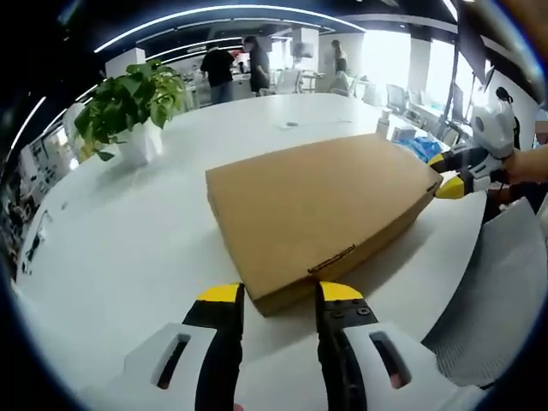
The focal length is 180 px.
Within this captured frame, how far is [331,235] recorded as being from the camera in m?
0.13

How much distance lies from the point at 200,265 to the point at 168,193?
7.39 inches

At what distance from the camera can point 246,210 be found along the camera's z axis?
0.474ft

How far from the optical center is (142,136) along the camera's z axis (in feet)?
1.18

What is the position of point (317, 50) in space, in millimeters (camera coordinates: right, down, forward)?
(1136, -4757, 4005)

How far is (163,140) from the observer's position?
53.4 cm

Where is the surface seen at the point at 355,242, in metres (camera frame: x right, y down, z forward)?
(0.055, 0.028, 0.121)

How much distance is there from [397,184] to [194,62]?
6.63m

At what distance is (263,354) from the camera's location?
0.13 meters

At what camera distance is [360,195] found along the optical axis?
0.16 meters

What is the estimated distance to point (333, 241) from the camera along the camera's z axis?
4.84 inches

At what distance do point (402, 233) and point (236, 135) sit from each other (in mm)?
479

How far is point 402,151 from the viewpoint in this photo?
22.8 cm

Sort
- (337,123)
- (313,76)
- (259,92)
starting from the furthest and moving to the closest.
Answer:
1. (313,76)
2. (259,92)
3. (337,123)

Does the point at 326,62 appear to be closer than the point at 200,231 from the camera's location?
No

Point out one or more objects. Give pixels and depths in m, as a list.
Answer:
- white round worktop (128, 247): 0.214 m
- shoe box (317, 210): 0.144 m

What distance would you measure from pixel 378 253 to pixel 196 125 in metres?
0.72

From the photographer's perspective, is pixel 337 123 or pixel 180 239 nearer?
pixel 180 239
